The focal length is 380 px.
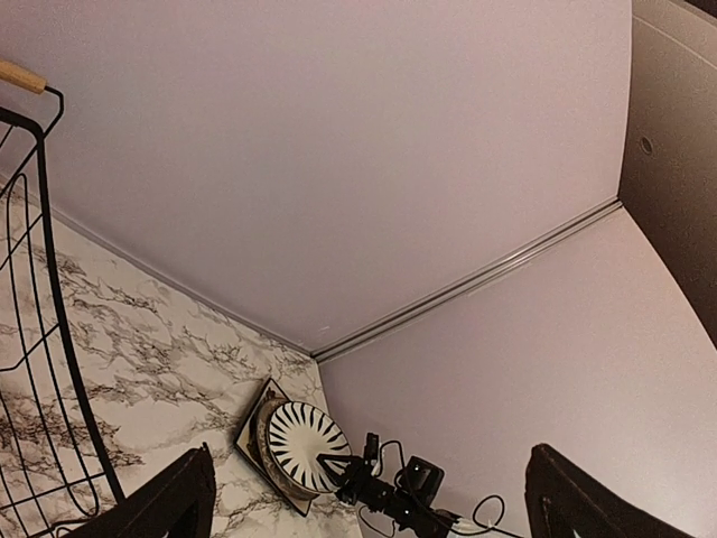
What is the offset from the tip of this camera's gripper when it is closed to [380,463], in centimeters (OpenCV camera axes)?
(2.8, 31.4, 59.0)

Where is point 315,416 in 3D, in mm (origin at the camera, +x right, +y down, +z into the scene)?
(-106, 294, 755)

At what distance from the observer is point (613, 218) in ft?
2.780

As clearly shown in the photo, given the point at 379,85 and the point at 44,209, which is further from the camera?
the point at 379,85

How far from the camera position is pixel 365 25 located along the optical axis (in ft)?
1.270

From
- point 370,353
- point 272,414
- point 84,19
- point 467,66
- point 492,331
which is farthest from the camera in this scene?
point 370,353

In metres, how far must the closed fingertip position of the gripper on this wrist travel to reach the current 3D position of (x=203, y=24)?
0.449

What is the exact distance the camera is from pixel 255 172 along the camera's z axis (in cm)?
52.3

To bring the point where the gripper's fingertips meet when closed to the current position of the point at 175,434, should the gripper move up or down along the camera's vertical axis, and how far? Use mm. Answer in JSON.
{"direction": "down", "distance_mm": 177}

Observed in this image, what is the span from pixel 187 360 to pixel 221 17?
513 mm

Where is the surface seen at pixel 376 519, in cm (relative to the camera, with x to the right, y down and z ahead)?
(2.6, 56.9, 76.2)

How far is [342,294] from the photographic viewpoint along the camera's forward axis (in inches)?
33.35

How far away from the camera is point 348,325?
38.48 inches

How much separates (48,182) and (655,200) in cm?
288.0

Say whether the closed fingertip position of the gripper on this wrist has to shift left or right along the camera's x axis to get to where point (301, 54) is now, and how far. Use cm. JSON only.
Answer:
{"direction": "left", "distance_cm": 7.8}

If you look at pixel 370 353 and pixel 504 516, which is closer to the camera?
pixel 504 516

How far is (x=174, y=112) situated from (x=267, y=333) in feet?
1.849

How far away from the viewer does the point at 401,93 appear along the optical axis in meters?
0.482

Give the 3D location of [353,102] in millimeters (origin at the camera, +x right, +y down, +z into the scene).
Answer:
(-17, -235, 475)

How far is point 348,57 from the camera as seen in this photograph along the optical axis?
1.374 feet

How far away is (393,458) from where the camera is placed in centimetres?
84.8

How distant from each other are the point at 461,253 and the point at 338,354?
438mm

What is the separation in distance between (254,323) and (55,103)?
622mm

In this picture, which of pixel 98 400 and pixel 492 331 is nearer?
pixel 98 400

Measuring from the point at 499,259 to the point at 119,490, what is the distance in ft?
2.961

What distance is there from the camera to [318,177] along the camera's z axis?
22.26 inches

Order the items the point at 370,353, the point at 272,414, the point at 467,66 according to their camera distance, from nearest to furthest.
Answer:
the point at 467,66, the point at 272,414, the point at 370,353
